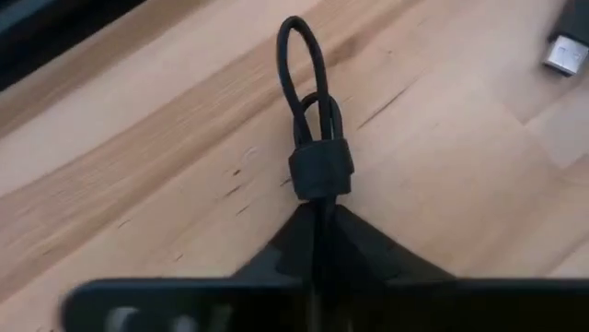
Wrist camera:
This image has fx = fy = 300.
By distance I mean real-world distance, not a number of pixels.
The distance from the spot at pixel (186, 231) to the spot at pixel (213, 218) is 0.01 metres.
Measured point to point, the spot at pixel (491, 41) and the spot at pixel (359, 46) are 0.05 metres apart.
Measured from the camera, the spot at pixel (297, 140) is 0.10 metres away.
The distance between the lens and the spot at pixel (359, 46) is 0.12 metres.
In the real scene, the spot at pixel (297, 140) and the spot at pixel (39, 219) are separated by 0.10 metres, point to point.
